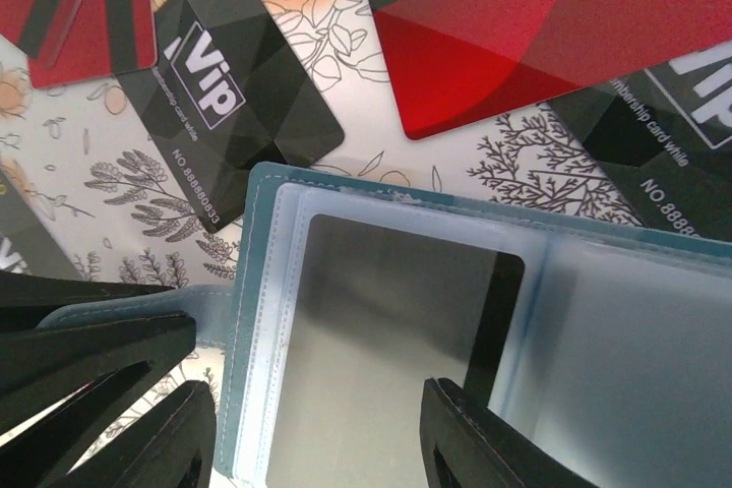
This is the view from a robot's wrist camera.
Wedging a spacer between the black VIP card near (230, 104) and the red card near (487, 56), should it be placed just left or right of the red card near (487, 56) in the image? Return JSON.
Answer:
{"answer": "left"}
Which direction, left or right, do you sweep the red card near (487, 56) to get it closer to the gripper, as the camera sees it? Return JSON.
Answer:
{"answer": "left"}
